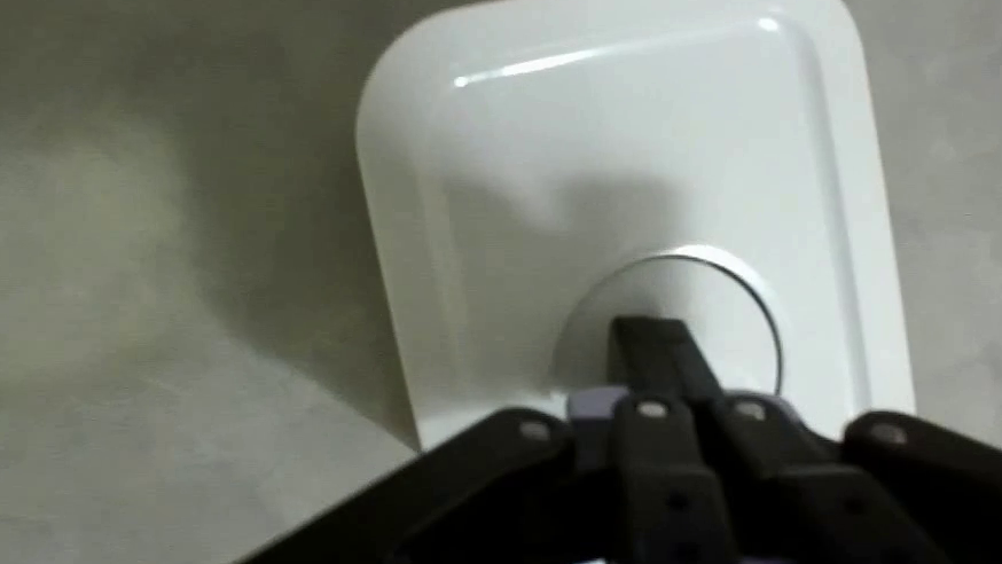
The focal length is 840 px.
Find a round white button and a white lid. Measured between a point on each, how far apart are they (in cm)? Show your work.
Round white button: at (711, 295), depth ≈ 17.1 cm
White lid: at (607, 127), depth ≈ 16.1 cm
Difference across the image ≈ 3.9 cm
Depth difference = 17.1 − 16.1 = 1.0 cm
Total distance = √(difference across the image² + depth difference²) = √(3.9² + 1.0²) = 4.0 cm
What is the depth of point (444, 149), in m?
0.156
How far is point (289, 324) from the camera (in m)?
0.315
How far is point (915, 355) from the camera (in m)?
0.369
